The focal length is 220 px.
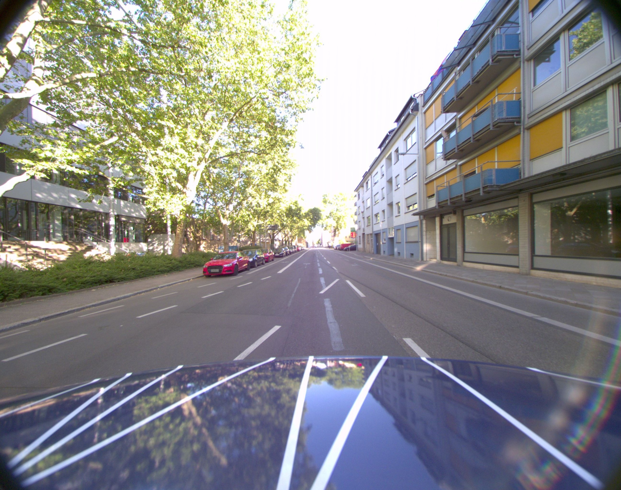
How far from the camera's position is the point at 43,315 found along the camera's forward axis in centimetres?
586

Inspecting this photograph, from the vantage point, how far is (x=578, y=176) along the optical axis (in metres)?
6.81

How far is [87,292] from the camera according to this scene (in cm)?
834

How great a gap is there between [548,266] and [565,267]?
1.77 ft

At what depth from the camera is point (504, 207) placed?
10045mm

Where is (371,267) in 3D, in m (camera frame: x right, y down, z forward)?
(4.39, 1.46, 16.10)

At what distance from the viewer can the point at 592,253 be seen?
1269cm

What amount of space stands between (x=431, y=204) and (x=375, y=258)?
353 inches

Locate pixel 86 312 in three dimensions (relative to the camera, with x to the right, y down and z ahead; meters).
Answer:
(-6.56, 1.88, 6.34)

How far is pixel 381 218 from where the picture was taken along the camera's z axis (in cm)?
2814

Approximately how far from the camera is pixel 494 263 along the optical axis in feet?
35.0

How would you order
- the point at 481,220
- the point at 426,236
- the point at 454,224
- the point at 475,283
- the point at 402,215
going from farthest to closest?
the point at 402,215 > the point at 426,236 > the point at 454,224 > the point at 481,220 > the point at 475,283

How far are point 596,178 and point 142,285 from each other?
56.8ft

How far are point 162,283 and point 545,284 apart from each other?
16.0 metres

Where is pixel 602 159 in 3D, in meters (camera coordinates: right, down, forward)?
(7.74, -2.33, 5.80)

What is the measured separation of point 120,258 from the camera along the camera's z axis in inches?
466

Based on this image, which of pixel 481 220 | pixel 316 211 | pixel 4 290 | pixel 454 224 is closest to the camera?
pixel 4 290

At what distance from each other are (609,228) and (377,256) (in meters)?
16.8

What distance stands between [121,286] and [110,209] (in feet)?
63.4

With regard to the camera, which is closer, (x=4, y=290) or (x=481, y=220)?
(x=4, y=290)

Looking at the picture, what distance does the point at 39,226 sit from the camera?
1722 cm

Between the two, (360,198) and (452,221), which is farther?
(360,198)

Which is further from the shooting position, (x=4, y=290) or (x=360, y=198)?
(x=360, y=198)
